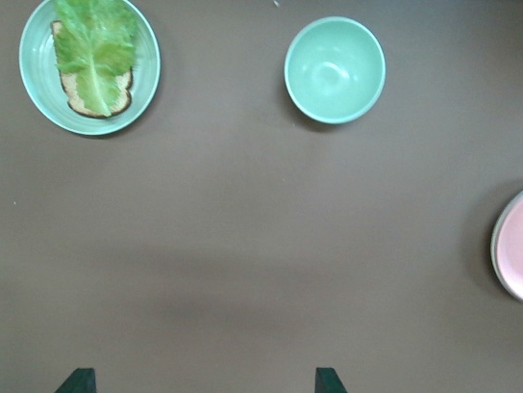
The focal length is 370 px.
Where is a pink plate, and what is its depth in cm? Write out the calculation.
Pixel: (513, 230)
Edge pixels: (512, 199), (512, 295)
Size in the image = 295 - 199 = 96 px
Real size: about 14.5 cm
Depth = focal length * real size / size in the image = 370 * 14.5 / 96 = 55.9 cm
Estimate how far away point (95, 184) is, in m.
0.571
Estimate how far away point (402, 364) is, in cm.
60.8
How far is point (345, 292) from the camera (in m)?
0.591
